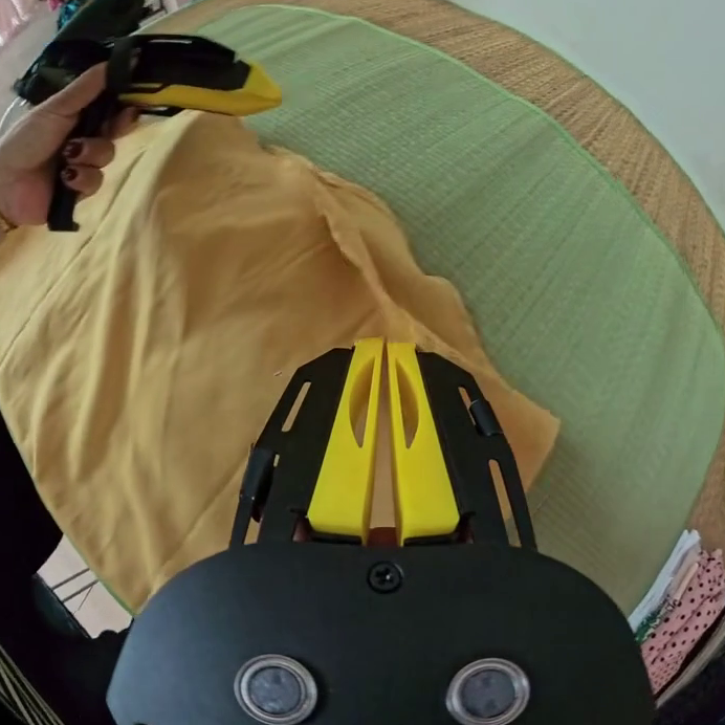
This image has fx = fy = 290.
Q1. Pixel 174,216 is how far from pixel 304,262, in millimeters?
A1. 111 mm

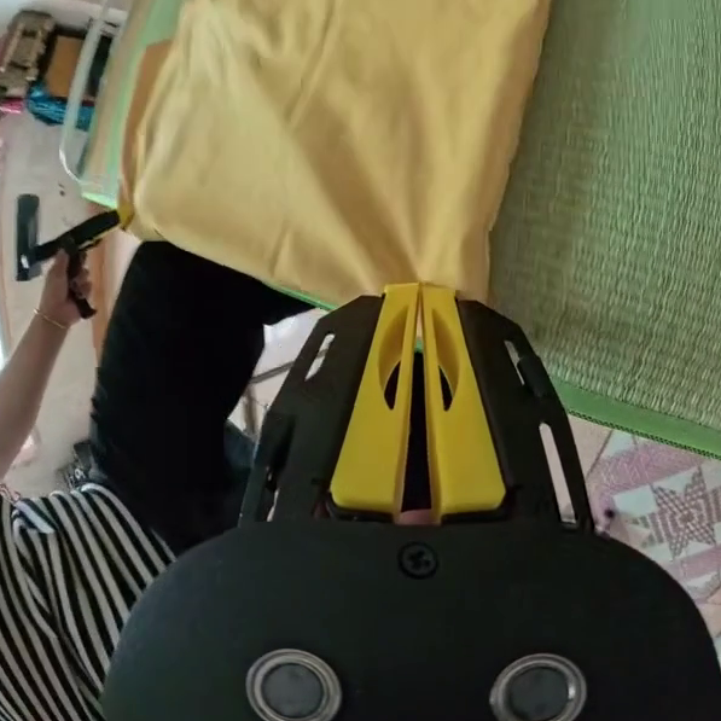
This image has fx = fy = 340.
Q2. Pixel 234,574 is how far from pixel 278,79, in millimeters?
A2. 315 mm

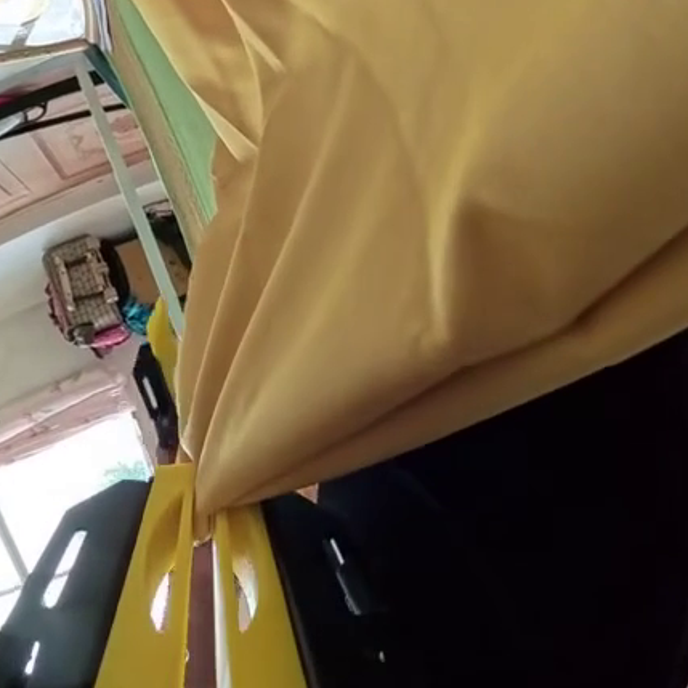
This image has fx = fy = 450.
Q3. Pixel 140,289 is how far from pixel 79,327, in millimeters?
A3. 387 mm

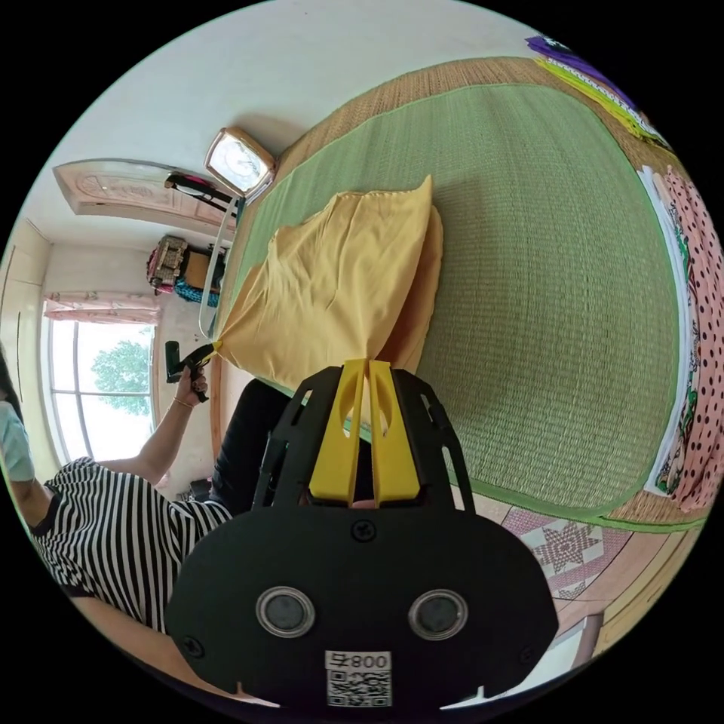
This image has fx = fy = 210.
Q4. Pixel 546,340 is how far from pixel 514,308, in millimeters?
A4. 46 mm

